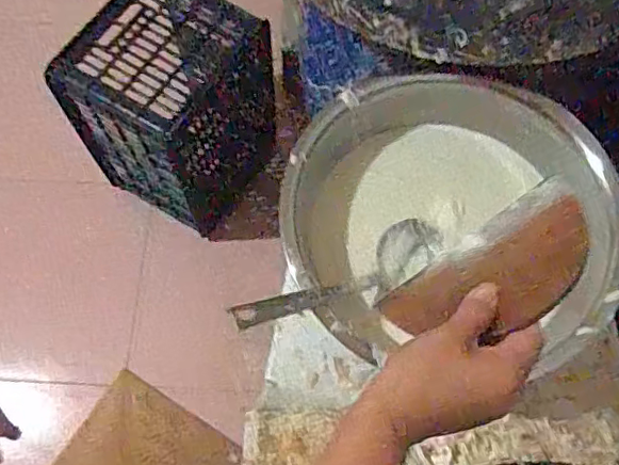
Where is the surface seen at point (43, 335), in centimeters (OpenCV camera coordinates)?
(-55.2, 21.3, 123.7)

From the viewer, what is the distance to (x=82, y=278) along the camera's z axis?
1265 mm

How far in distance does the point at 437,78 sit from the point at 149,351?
83.8 cm

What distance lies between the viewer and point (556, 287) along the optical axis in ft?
1.323

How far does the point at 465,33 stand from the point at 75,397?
3.287ft

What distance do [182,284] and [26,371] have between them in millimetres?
350

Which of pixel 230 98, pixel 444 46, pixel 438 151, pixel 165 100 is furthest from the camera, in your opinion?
pixel 230 98

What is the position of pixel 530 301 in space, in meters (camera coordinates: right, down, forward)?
(0.149, 0.046, 0.403)

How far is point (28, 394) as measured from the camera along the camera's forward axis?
1.185 metres

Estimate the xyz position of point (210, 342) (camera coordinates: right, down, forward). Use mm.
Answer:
(-209, 232, 1258)

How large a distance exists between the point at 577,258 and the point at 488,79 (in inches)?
15.15

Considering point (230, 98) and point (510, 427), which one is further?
point (230, 98)

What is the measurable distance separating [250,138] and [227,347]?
438mm

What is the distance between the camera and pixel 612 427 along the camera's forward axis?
742mm

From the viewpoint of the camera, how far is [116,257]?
127.7cm

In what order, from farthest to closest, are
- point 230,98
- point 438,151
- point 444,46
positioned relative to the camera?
point 230,98
point 438,151
point 444,46

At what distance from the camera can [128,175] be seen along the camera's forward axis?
3.881 feet

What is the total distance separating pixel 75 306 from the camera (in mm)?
1262

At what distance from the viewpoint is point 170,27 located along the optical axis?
957 mm

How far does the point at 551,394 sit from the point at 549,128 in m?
0.338

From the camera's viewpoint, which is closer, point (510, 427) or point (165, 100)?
point (510, 427)

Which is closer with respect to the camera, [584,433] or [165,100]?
[584,433]

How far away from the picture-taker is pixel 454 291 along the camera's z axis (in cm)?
41.9
